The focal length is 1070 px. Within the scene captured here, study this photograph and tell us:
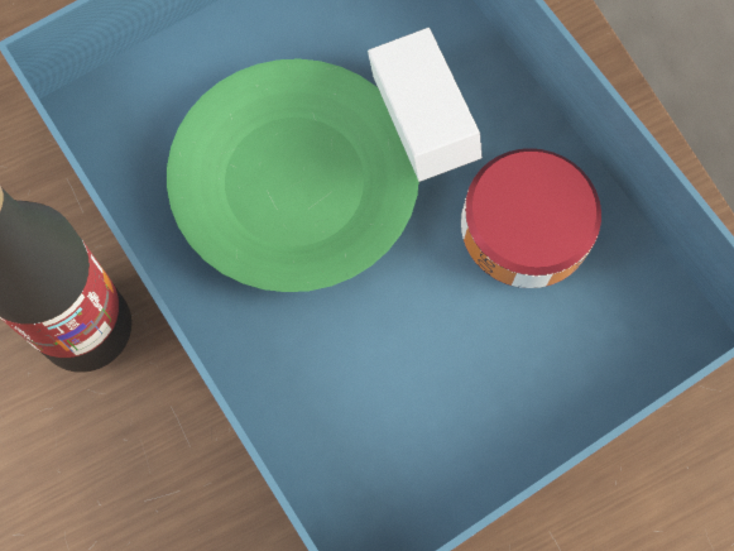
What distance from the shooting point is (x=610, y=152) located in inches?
27.16

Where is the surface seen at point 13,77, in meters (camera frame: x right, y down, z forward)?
(-0.242, -0.135, 0.729)

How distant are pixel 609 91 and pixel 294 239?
0.710 feet

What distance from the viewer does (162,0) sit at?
0.708 m

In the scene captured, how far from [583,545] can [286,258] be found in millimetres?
252

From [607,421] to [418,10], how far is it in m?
0.309

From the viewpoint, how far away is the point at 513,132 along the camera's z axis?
718mm

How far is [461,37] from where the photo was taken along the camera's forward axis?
2.426 ft

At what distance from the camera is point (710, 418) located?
663 mm

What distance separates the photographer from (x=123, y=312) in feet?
2.137

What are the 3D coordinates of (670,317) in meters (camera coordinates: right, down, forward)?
(0.192, 0.027, 0.680)

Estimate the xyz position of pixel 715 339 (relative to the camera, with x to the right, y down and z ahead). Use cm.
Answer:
(22.0, 4.0, 67.6)

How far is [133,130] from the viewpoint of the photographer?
71.5cm

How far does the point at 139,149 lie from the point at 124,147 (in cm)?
1.0

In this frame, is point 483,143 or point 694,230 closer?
point 694,230

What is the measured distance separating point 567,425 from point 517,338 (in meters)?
0.062

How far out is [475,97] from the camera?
725 millimetres

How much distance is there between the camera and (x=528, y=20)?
690mm

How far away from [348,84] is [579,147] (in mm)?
160
